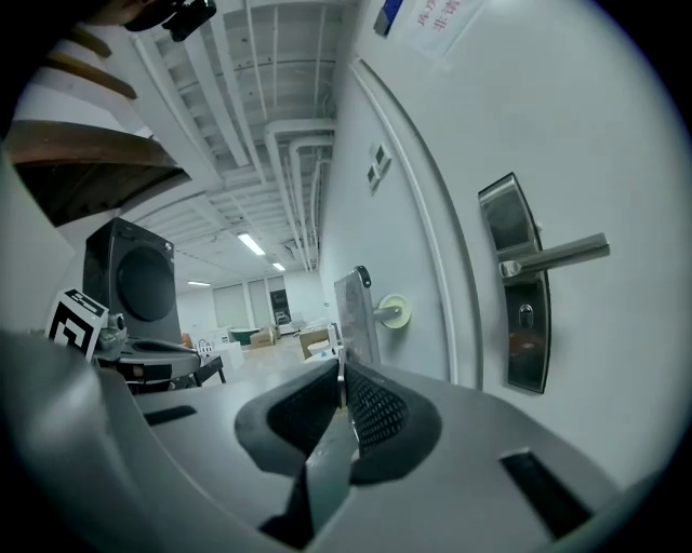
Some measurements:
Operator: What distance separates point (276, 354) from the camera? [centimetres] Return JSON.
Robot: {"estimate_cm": 376.4}
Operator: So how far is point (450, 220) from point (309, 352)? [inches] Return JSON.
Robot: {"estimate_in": 125.8}
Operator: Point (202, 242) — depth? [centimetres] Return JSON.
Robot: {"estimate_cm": 220.8}
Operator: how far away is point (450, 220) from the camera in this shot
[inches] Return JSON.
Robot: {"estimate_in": 11.8}
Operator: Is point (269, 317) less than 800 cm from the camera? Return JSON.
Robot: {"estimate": true}
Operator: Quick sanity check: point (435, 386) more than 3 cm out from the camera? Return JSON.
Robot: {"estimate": true}
